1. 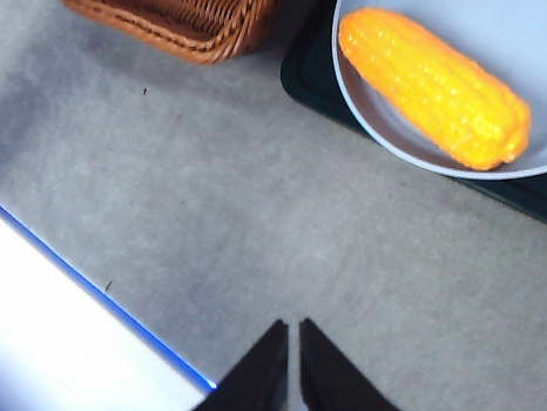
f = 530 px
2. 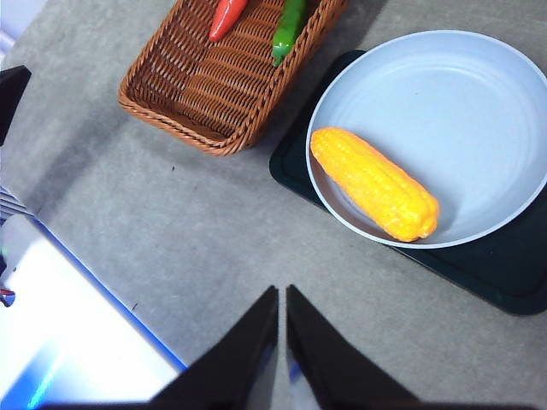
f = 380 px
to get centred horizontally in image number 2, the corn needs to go left.
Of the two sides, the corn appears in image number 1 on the right.
